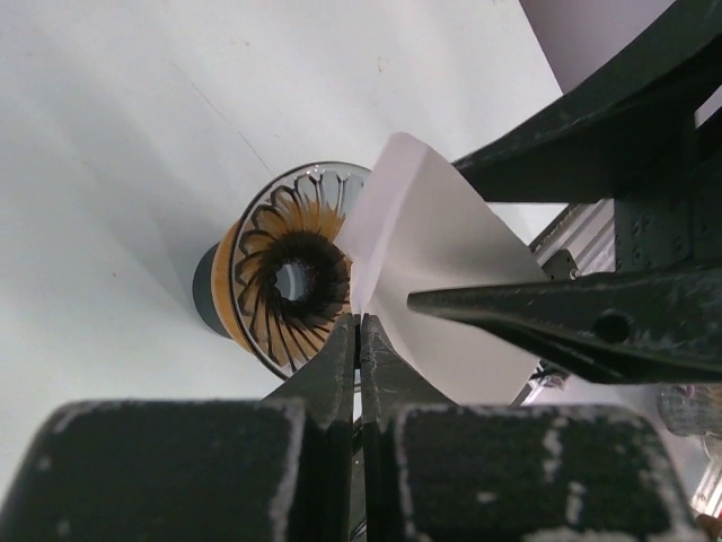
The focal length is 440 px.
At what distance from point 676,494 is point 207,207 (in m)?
0.384

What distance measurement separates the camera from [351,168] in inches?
8.48

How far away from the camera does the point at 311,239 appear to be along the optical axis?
262mm

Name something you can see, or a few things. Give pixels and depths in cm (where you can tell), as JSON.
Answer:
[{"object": "white paper coffee filter", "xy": [434, 254], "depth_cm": 16.0}, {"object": "dark cup", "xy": [209, 291]}]

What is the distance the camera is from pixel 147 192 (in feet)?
1.155

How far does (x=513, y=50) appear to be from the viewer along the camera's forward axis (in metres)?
0.572

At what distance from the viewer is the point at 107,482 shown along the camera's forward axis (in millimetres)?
31

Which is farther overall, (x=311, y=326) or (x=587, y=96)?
(x=311, y=326)

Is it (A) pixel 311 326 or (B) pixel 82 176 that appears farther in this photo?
(B) pixel 82 176

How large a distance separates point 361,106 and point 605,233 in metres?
0.415

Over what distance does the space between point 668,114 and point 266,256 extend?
0.188m

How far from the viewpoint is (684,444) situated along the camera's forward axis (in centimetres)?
71.0

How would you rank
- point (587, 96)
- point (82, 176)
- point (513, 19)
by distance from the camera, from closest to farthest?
point (587, 96), point (82, 176), point (513, 19)

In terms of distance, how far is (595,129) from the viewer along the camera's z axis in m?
0.132

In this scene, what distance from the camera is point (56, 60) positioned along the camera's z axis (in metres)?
0.327

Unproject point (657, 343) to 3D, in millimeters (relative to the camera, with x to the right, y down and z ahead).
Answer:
(67, 16, 100)

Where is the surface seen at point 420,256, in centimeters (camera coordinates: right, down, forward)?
(2.0, -0.6, 16.0)

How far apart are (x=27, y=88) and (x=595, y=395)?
706 millimetres
